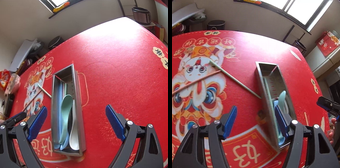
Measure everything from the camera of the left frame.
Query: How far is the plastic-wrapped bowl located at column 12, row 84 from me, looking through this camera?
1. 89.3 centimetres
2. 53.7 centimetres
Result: 2
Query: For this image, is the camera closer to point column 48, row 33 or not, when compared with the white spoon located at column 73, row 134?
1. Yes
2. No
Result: 2
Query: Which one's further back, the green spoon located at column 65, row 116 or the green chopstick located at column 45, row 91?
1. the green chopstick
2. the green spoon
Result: 1
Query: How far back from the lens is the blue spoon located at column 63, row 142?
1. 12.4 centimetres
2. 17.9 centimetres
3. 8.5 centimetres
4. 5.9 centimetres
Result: 2
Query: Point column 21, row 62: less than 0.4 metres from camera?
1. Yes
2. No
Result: 2
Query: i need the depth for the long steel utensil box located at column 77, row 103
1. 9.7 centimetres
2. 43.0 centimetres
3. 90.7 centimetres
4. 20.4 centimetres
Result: 4
